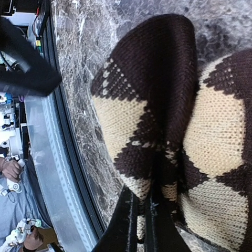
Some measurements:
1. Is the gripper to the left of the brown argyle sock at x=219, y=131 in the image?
yes
